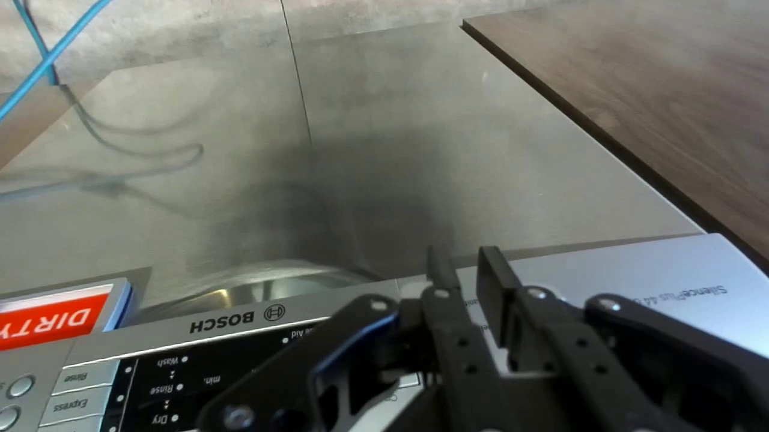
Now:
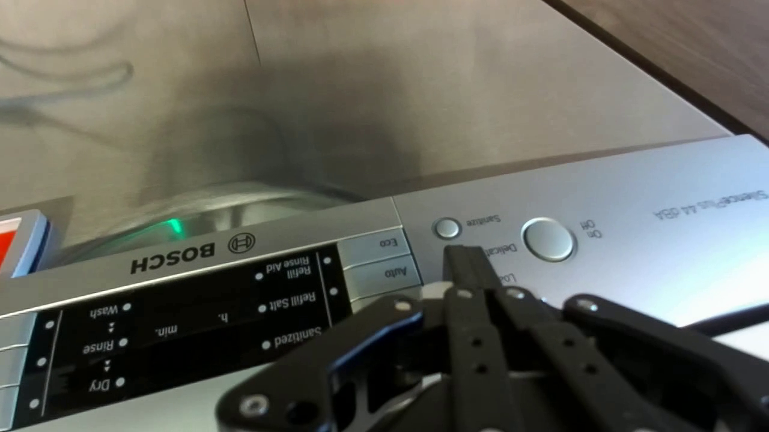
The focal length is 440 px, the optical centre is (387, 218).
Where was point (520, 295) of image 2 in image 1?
on the gripper
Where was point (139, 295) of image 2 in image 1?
[194, 350]
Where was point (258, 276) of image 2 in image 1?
[284, 340]
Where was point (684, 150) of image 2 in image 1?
[655, 246]
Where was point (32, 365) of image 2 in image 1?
[113, 400]
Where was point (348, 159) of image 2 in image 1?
[367, 244]
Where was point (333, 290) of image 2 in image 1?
hidden
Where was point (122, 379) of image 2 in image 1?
[176, 416]
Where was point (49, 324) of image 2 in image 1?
[128, 369]
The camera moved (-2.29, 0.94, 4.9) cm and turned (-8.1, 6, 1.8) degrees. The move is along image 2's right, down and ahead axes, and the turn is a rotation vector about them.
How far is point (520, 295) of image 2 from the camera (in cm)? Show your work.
Same point in image 1: it moves with the camera, so can't triangulate
Depth by eye ≈ 12.7 cm
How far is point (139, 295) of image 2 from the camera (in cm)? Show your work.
Same point in image 1: (194, 350)
Lens distortion: small
Corrected for the turn = (194, 350) rotated by (8.1, -6, -1.8) degrees = (147, 296)
Disparity in x = 147 - 139 = 8 px, too small to triangulate
Depth by eye ≈ 17.8 cm
